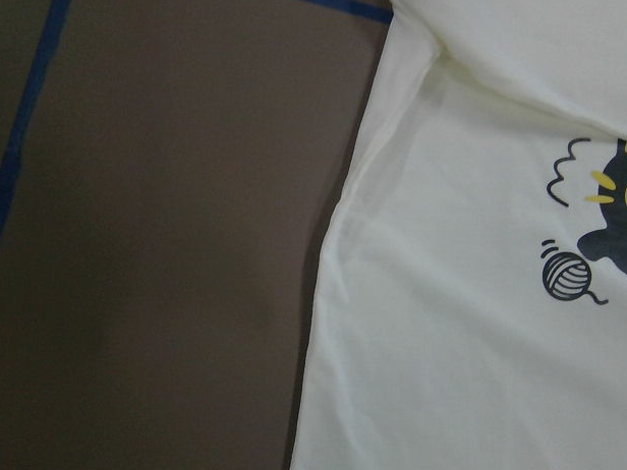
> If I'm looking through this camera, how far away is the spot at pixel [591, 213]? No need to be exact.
It's roughly 0.30 m from the lens.
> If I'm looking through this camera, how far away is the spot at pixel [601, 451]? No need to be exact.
It's roughly 0.28 m from the lens.
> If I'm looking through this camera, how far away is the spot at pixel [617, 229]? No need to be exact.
It's roughly 0.30 m from the lens.
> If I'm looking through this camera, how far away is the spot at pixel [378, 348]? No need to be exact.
It's roughly 0.26 m from the lens.
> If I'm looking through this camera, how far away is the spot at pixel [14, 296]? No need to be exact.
It's roughly 0.23 m from the lens.
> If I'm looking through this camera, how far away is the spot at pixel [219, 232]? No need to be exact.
It's roughly 0.26 m from the lens.
